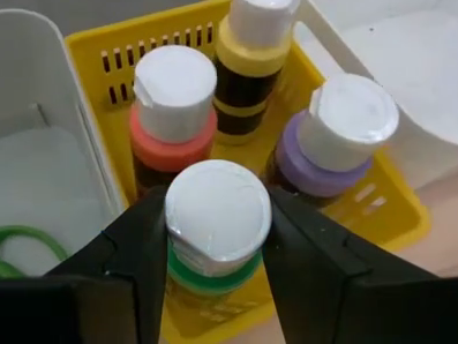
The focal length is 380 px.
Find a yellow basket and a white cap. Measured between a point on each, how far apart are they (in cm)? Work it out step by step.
Yellow basket: pixel (381, 211), depth ≈ 16.2 cm
White cap: pixel (217, 200), depth ≈ 9.2 cm
Offset across the image ≈ 8.0 cm
Depth offset = 16.2 − 9.2 = 7.0 cm
Straight-line distance = √(offset across the image² + depth offset²) = √(8.0² + 7.0²) = 10.6 cm
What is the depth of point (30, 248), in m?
0.185
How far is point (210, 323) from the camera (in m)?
0.129
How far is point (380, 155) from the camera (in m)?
0.159
